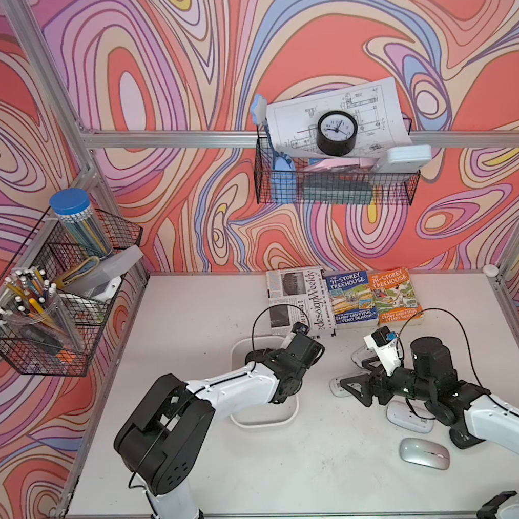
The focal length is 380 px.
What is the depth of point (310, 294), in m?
1.124
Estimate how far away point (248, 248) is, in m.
1.195
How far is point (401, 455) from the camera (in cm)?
86.0
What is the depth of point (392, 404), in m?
0.925
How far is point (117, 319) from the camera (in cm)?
110.7
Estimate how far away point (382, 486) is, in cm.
82.1
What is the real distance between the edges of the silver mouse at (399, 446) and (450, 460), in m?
0.114
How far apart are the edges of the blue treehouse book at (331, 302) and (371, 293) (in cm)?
12.6
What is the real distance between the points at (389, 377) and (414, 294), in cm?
44.8
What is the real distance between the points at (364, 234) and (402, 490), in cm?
71.2
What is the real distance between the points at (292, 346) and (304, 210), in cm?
50.9
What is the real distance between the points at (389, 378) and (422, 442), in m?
0.243
